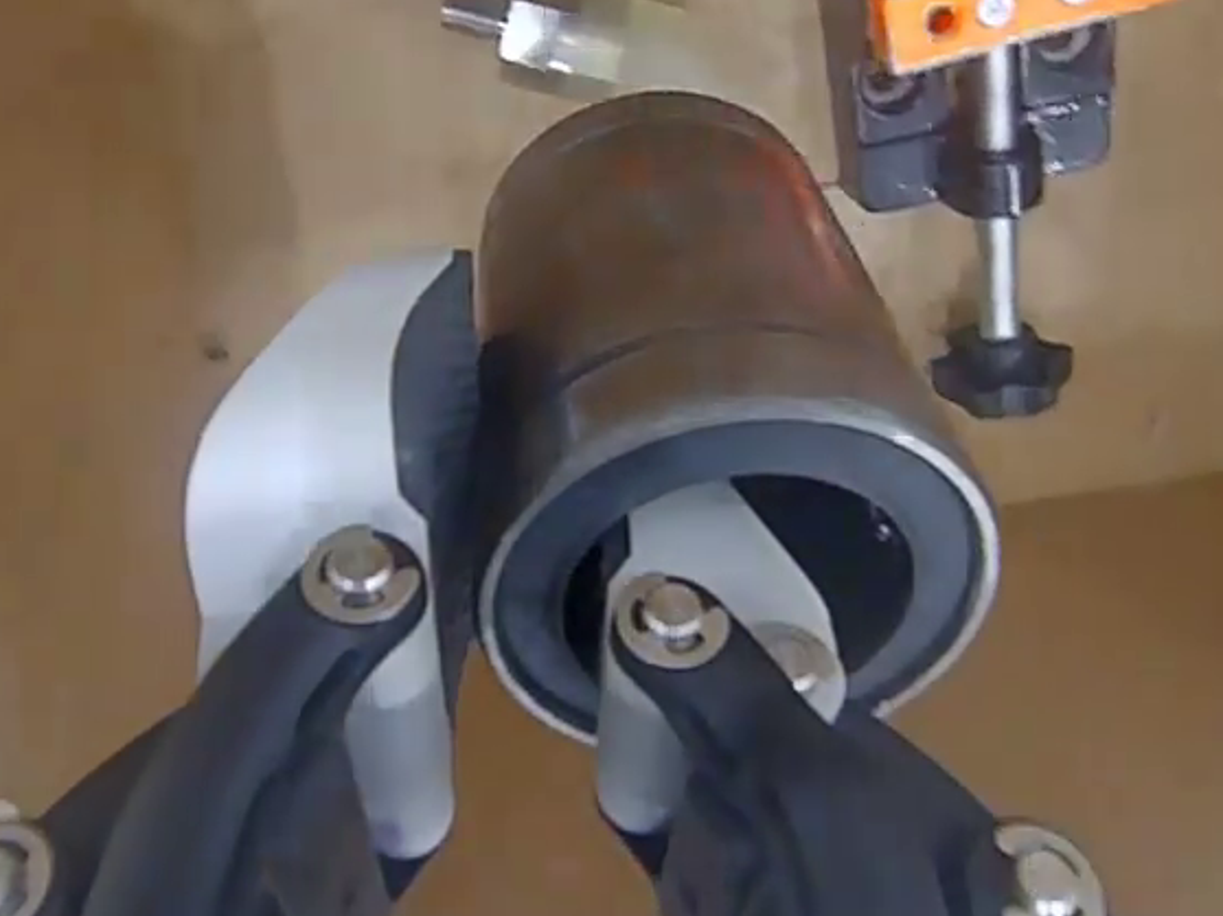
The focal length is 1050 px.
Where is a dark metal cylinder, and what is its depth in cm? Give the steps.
Location: (678, 314)
Opposite edges: (484, 426), (925, 384)
Size in the image = √((925 − 484)² + (426 − 384)²) = 443 px
Actual size ≈ 4.6 cm
Distance = focal length × actual size ÷ size in the image = 1050 × 4.6 ÷ 443 = 10.9 cm
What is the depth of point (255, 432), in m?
0.10
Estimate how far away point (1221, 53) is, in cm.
25.3
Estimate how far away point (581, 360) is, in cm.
11.0
